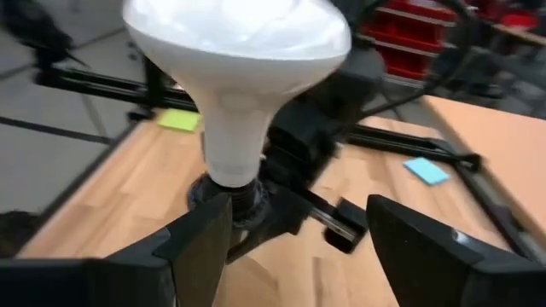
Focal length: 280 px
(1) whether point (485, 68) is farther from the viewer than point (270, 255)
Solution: Yes
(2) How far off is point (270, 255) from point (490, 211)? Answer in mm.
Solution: 453 mm
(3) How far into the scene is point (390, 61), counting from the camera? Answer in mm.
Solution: 3022 mm
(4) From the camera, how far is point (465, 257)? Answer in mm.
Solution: 59 mm
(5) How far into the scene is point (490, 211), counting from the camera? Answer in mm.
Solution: 530 mm
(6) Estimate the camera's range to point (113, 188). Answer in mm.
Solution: 424 mm
